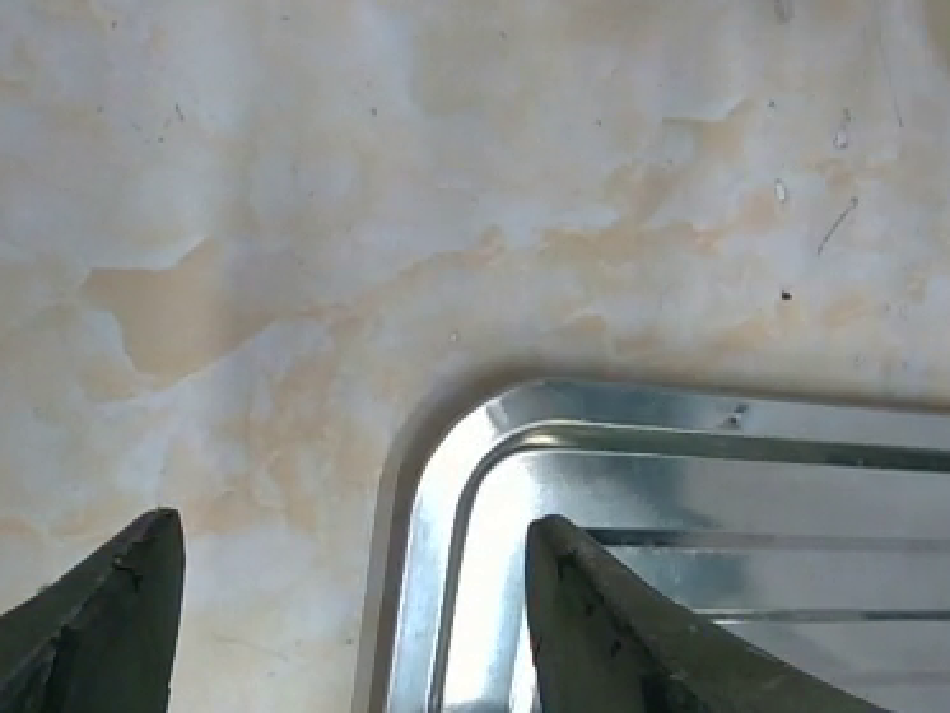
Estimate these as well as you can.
### Does the TCP fall short of the steel tray at (744, 566) after 3 cm along its heading? Reply YES or NO.
YES.

### how much to nudge the hand left or right for the steel tray at (744, 566)
[centimeters] Use signs: + is right.
11.2

